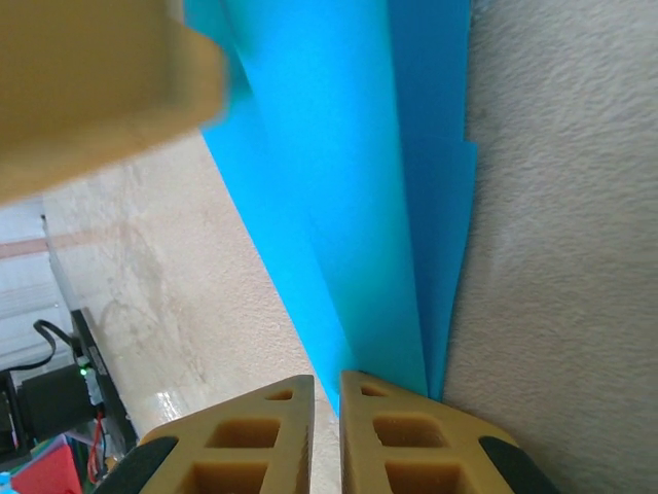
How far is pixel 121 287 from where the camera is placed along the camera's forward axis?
10.73 inches

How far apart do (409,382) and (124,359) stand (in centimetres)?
30.8

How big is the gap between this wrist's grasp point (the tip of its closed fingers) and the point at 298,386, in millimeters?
14

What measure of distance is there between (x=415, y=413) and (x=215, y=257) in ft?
0.307

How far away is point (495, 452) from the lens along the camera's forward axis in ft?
0.195

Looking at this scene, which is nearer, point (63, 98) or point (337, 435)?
point (63, 98)

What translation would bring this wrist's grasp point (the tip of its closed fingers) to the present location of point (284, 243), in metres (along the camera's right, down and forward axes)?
(-0.011, -0.034, 0.007)

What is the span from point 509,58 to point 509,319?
0.124 feet

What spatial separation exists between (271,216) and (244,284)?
0.122 ft

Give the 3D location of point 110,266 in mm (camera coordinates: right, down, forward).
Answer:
(-155, 15, 288)

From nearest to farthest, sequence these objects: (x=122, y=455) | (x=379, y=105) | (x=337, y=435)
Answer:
(x=379, y=105) → (x=337, y=435) → (x=122, y=455)

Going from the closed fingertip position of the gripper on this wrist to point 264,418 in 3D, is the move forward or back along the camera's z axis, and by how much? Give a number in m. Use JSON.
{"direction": "back", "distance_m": 0.022}

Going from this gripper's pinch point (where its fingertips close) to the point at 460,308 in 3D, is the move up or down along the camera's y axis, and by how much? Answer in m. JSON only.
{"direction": "up", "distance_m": 0.023}

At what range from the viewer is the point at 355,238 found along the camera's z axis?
0.077 m

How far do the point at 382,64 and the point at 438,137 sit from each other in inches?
0.54

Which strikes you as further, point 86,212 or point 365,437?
point 86,212

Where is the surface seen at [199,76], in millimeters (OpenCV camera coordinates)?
(-17, -22, 53)

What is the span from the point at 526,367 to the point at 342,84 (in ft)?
0.174

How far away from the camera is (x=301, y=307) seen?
0.336 ft

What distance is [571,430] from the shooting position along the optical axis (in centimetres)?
5.9

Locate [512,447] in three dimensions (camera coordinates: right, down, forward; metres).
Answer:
(0.028, 0.031, 0.061)

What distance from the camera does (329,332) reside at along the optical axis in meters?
0.095

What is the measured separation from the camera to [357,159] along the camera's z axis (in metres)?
0.069

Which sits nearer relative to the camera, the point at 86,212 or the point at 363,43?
the point at 363,43

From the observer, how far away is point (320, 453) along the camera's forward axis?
0.115 metres

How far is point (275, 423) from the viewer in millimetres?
70

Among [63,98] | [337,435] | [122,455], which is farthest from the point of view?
[122,455]
